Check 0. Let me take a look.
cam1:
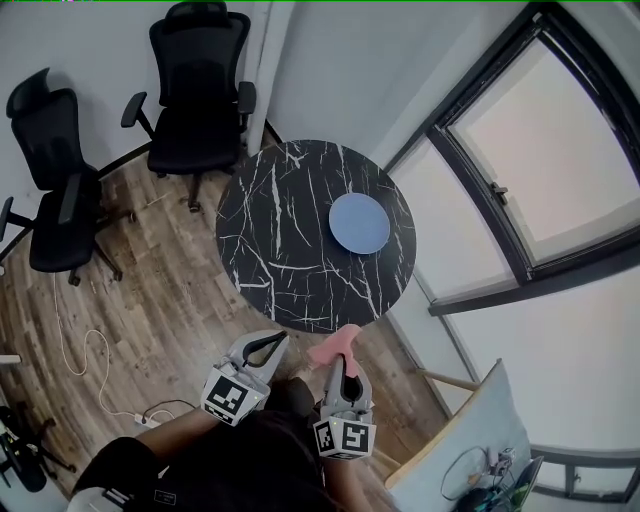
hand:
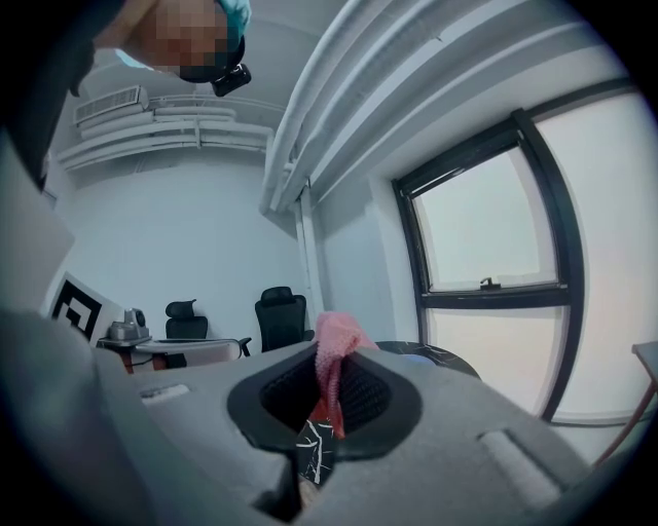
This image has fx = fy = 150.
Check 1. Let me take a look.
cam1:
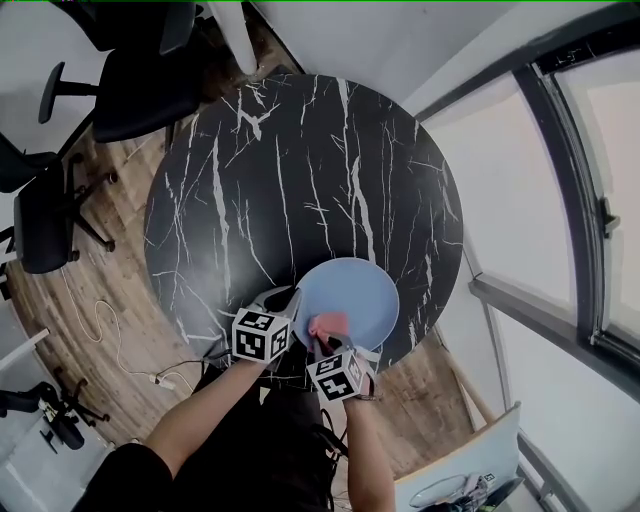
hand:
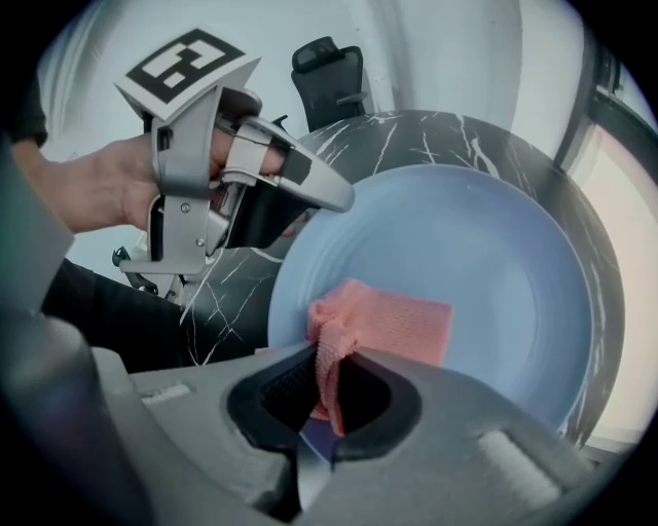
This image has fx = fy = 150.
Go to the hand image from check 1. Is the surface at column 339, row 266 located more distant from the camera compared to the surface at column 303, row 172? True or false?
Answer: True.
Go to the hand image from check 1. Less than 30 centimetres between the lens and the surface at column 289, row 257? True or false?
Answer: True.
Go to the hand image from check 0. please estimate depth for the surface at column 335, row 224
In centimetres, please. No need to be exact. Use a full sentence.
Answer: The distance from the camera to the surface at column 335, row 224 is 131 centimetres.
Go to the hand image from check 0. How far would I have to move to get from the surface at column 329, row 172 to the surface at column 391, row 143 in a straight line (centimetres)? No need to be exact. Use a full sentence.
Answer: The distance of the surface at column 329, row 172 from the surface at column 391, row 143 is about 59 centimetres.
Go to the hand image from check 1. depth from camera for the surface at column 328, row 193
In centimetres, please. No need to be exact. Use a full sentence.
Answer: The surface at column 328, row 193 is at a depth of 11 centimetres.
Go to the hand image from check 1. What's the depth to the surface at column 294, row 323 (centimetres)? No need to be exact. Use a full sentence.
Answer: The camera is separated from the surface at column 294, row 323 by 11 centimetres.
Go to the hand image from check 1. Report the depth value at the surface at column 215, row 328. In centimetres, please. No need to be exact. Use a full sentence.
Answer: Measured from the camera, the surface at column 215, row 328 is 15 centimetres away.
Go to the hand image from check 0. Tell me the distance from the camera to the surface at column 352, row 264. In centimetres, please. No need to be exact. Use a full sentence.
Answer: The distance from the camera to the surface at column 352, row 264 is 116 centimetres.
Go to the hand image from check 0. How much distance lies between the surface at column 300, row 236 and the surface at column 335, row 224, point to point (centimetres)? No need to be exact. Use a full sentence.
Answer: The real-world distance between the surface at column 300, row 236 and the surface at column 335, row 224 is approximately 36 centimetres.
